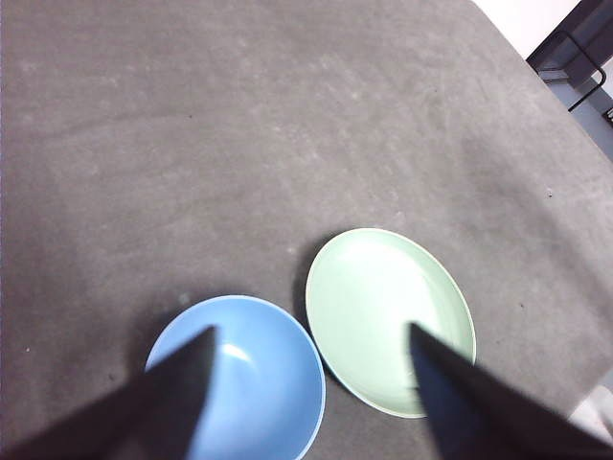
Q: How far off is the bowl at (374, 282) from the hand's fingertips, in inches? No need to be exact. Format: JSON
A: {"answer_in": 14}
